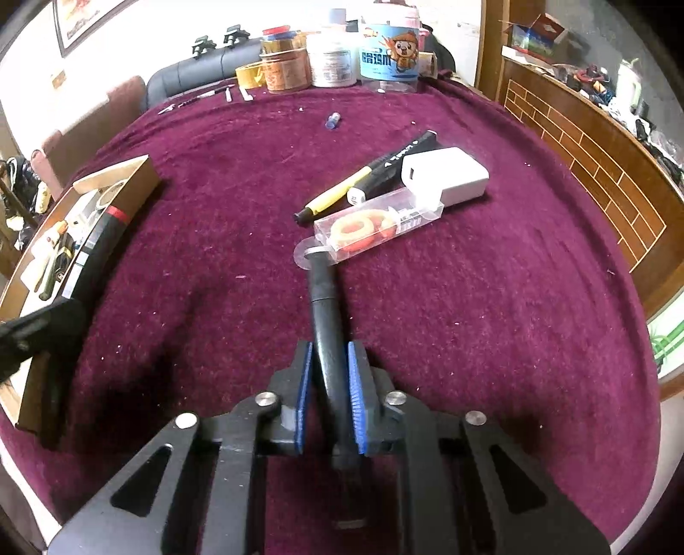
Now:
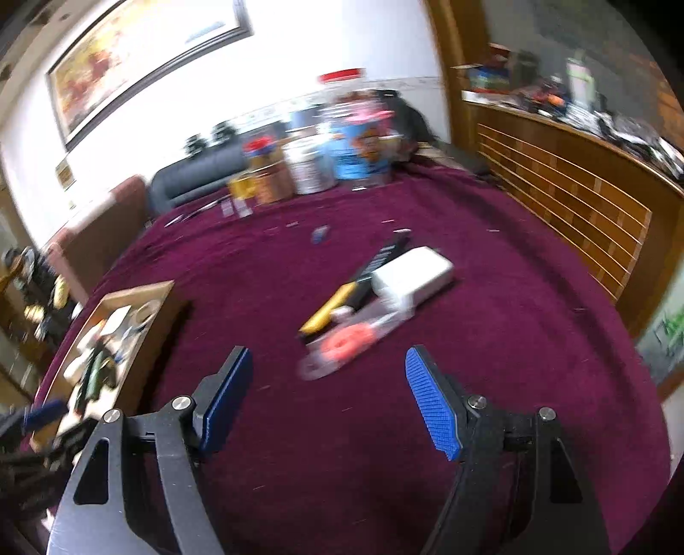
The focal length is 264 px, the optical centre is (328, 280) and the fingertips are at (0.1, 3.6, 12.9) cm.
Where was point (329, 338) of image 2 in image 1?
[335, 221]
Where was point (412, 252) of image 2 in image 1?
[446, 150]
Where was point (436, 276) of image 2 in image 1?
[471, 181]
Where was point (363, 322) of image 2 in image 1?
[381, 209]
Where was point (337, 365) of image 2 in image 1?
[343, 254]
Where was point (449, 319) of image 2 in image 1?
[477, 236]
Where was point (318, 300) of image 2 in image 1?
[317, 183]
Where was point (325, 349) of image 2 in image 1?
[328, 233]
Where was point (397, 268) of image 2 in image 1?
[429, 161]
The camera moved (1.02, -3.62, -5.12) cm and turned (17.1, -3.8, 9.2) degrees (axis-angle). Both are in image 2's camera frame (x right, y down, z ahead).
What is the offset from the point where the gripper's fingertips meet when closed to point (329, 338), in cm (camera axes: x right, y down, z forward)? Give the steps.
In image 1: (335, 221)
Lens distortion: small
Corrected for the turn = (335, 221) rotated by (-17.1, 3.8, -9.2) degrees = (349, 299)
Shift in y = 299 − 338 = -39 px
Pixels from centre = 299 − 280 = 19 px
Depth = (focal length × move down − pixels from centre × move ahead) ÷ shift = (264 × (-3.62) − 19 × (-5.12)) ÷ (-39) = (-955.68 − (-97.28)) ÷ (-39) = -858.4 ÷ (-39) = 22.0 cm
Right of the camera = (x − centre x) × depth ÷ focal length = (329 − 328) × 22.0 ÷ 264 = 0.1 cm
Down from the camera = (y − centre y) × depth ÷ focal length = (338 − 280) × 22.0 ÷ 264 = 4.8 cm
Offset = (right, down, depth) − fingertips = (0.1, 4.8, 22.0) − (0.1, 3.6, 12.9) = (0.0, 1.2, 9.1) cm
Is that point where the fingertips would close? no
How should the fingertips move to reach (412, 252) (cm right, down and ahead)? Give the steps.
In image 1: (446, 150)
Lens distortion: too large to triangulate
Depth ≈ 25.3 cm
Right of the camera ≈ 8.4 cm
Down from the camera ≈ -2.7 cm
Offset = (right, down, depth) − fingertips = (8.4, -2.7, 25.3) − (0.1, 3.6, 12.9) = (8.3, -6.3, 12.4) cm
Is that point where the fingertips would close? no
